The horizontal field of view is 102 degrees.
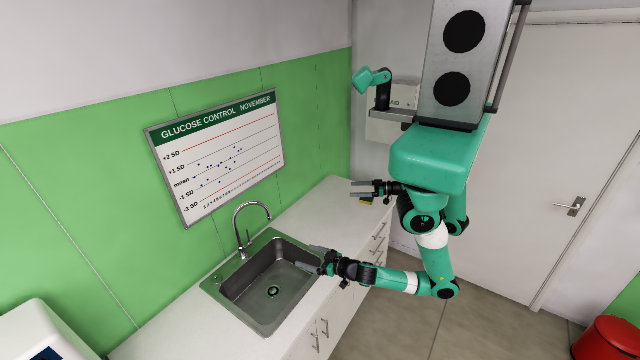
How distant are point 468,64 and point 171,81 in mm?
1024

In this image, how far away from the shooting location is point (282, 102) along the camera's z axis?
1.565m

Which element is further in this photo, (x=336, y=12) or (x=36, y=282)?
(x=336, y=12)

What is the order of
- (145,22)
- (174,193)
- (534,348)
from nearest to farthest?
(145,22) < (174,193) < (534,348)

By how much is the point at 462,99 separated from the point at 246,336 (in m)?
1.214

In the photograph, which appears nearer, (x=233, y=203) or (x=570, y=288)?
(x=233, y=203)

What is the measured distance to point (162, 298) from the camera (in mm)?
1256

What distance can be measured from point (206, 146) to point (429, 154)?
3.308ft

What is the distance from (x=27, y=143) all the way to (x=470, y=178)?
2269 mm

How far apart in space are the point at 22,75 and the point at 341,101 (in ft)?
5.733

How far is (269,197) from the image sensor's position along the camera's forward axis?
1704mm

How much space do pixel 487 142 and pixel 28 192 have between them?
222.8cm

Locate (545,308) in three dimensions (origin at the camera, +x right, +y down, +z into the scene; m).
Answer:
(1.801, 1.026, 2.100)

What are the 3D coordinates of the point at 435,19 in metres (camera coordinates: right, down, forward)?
(0.257, -0.357, 0.585)

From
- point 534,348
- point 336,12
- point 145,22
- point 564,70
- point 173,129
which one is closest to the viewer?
point 145,22

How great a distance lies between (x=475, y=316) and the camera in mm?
2090

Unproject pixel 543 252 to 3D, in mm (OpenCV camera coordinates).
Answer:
(1589, 516, 1870)

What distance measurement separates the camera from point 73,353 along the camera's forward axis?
772mm

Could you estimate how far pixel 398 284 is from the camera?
819mm

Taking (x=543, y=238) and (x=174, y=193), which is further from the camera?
(x=543, y=238)

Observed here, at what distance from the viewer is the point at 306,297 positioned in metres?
1.294

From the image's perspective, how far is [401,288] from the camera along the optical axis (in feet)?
2.697

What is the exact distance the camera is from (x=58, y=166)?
0.823 metres
